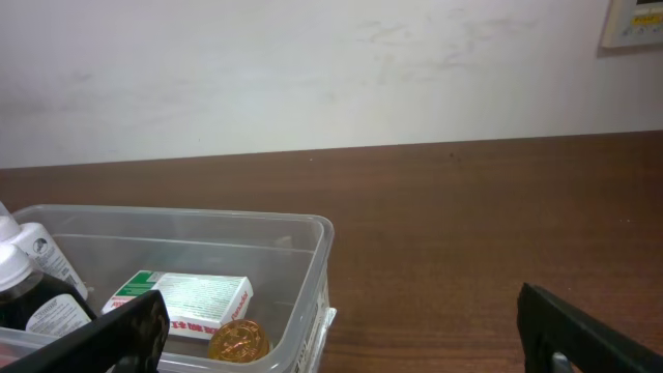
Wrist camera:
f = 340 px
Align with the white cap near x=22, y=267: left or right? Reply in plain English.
To reach the white cap near x=22, y=267, the hand has to go left.
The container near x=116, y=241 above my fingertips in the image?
Yes.
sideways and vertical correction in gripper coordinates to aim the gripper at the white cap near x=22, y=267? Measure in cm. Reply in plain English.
The alignment correction needed for the white cap near x=22, y=267 in the tool frame is 22.6 cm left and 8.6 cm down.
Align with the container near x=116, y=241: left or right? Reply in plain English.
To reach the container near x=116, y=241, the hand has to go left.
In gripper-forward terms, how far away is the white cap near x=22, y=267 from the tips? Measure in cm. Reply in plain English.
Along the gripper's pointing direction, the white cap near x=22, y=267 lies ahead of the fingertips by 12.4 cm.
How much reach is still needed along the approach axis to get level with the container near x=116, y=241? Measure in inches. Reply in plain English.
The gripper's remaining advance to be level with the container near x=116, y=241 is 8.1 in.
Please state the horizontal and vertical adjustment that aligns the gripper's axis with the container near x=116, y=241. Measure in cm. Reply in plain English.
The in-plane displacement from the gripper axis to the container near x=116, y=241 amounts to 21.3 cm left and 11.9 cm down.
